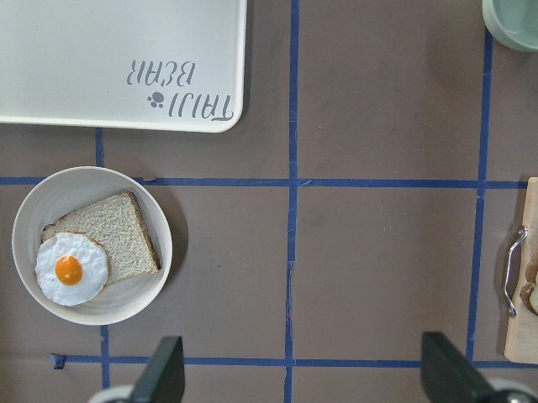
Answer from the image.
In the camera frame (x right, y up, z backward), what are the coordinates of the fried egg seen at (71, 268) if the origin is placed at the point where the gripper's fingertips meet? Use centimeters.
-25.5, -2.4, -31.8
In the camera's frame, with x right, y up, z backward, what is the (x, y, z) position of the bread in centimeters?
-19.6, -2.6, -48.5
